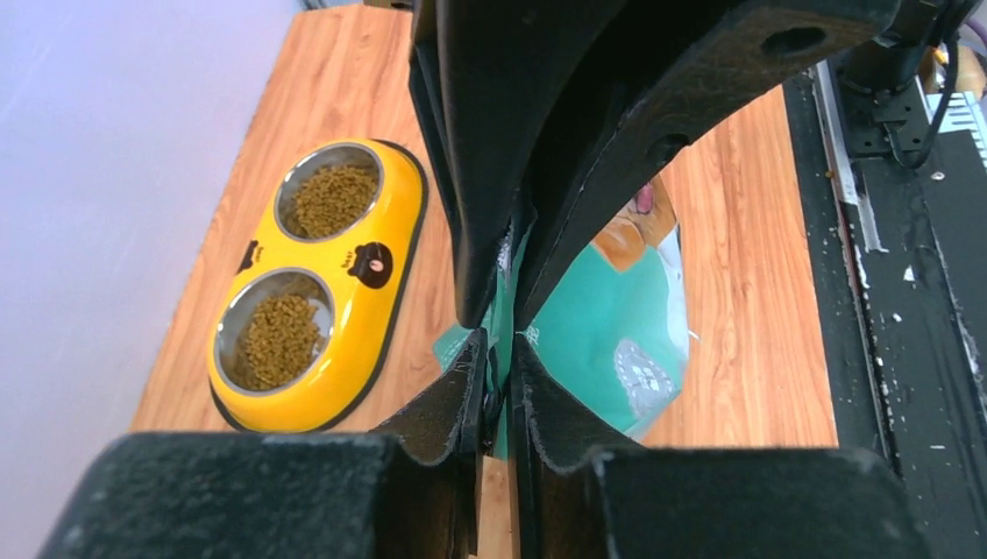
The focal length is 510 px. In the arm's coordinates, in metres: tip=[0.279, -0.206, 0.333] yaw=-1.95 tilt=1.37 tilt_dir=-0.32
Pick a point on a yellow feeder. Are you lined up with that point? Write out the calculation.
Yellow feeder: at (347, 268)
Spot straight below the gripper: (603, 470)
Gap right in the image ≈ -0.240 m
Gap up in the image ≈ 0.197 m
Image right, in the arm's axes = (cos(yaw), sin(yaw)) = (cos(-1.95), sin(-1.95)) = (-0.370, -0.929)
Image up, in the arm's axes = (-sin(yaw), cos(yaw)) = (0.929, -0.370)
Move = gap right * image right + gap up * image up = -0.240 * (-0.370, -0.929) + 0.197 * (0.929, -0.370) = (0.272, 0.150) m
Target = tip + move = (0.279, -0.206) + (0.272, 0.150) = (0.551, -0.056) m
Distance to move = sqrt(0.272^2 + 0.150^2) = 0.311 m
Lined up (within 0.02 m)? 0.311 >= 0.02, so no
